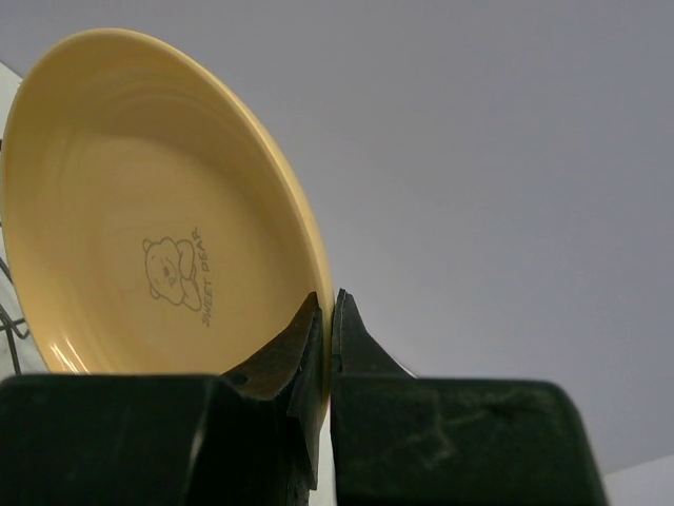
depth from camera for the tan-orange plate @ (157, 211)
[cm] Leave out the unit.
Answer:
18.8
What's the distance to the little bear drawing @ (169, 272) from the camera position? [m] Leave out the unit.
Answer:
0.192
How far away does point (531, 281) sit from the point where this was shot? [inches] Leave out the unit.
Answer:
18.9
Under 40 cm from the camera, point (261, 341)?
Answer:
yes
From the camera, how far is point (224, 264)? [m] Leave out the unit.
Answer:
0.174
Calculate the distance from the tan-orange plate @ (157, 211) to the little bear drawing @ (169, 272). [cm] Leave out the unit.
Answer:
2.9
